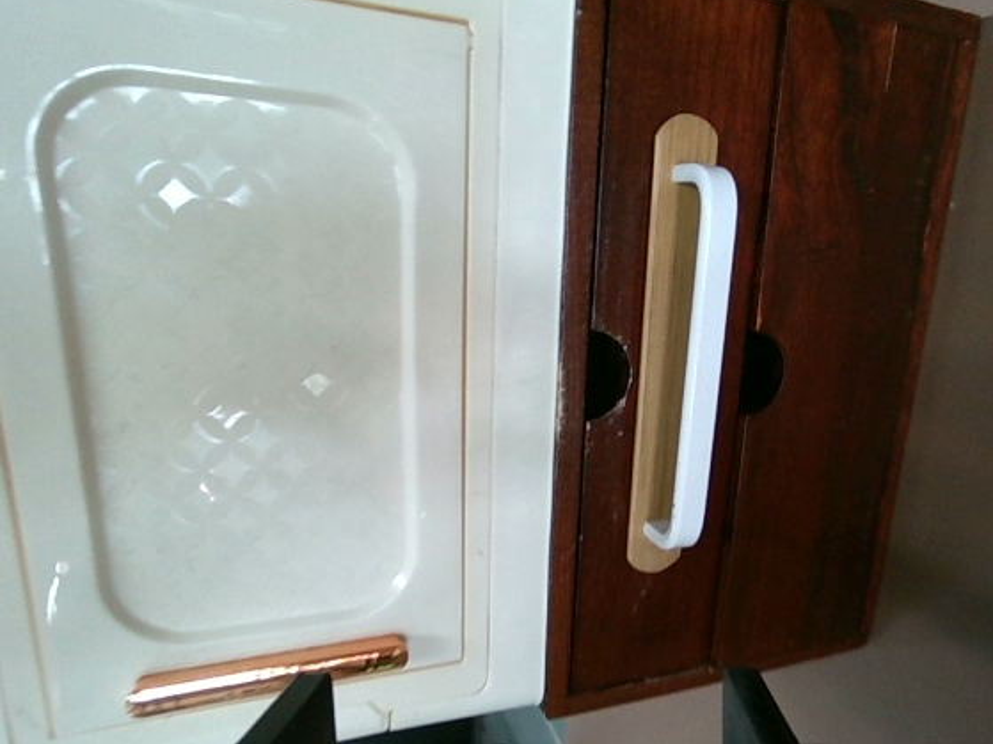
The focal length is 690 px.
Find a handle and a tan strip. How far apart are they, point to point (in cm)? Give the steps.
Handle: at (697, 350), depth ≈ 28.0 cm
Tan strip: at (656, 350), depth ≈ 30.5 cm
Offset across the image ≈ 1.4 cm
Depth offset = 30.5 - 28.0 = 2.5 cm
Distance = √(offset across the image² + depth offset²) = √(1.4² + 2.5²) = 2.9 cm
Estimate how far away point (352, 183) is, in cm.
24.8
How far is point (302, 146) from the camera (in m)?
0.238
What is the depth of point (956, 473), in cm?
35.4
